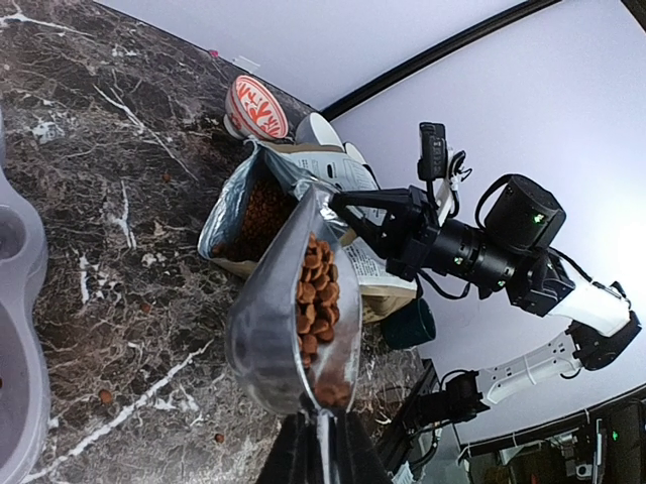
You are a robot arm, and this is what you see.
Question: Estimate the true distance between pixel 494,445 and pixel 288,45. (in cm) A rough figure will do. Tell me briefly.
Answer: Somewhere around 109cm.

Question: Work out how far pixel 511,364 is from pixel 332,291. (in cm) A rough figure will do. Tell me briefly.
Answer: Somewhere around 54cm.

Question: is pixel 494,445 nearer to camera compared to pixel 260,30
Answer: no

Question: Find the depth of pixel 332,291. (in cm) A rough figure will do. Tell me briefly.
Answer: Roughly 14cm from the viewpoint.

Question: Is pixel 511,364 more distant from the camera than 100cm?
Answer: no

